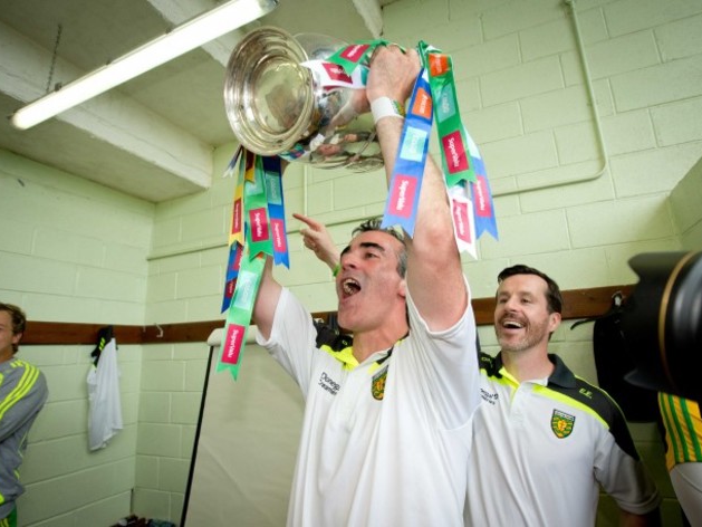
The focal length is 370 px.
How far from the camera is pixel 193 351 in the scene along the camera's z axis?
2.74 metres

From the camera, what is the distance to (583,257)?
1722mm

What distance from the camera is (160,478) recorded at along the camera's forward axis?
266 cm

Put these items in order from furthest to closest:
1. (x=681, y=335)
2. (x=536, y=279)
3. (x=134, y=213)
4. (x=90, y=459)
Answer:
(x=134, y=213)
(x=90, y=459)
(x=536, y=279)
(x=681, y=335)

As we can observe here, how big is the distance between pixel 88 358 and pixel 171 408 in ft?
2.21

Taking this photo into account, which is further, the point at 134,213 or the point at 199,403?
the point at 134,213

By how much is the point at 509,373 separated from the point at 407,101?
1091 mm

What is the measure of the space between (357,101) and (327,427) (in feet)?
2.72

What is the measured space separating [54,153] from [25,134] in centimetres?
23

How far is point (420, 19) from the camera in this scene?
2308mm

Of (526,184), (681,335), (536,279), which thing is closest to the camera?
(681,335)

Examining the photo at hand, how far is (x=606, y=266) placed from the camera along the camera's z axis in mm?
1673

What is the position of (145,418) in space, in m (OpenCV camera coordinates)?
(-1.57, 1.18, 2.85)

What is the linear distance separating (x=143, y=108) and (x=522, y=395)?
2879 millimetres

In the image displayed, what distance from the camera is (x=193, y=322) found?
2.79 meters

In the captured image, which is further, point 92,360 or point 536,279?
point 92,360

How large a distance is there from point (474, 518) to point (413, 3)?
2.69 meters

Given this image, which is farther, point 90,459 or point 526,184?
point 90,459

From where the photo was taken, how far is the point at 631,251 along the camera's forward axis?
1.65 m

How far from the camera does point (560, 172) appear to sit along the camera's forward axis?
1.82 metres

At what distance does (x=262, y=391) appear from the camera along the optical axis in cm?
198

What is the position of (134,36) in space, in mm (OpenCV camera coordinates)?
(-1160, -1217, 2003)

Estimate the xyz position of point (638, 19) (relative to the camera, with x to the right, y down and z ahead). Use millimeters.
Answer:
(1376, -1165, 1797)
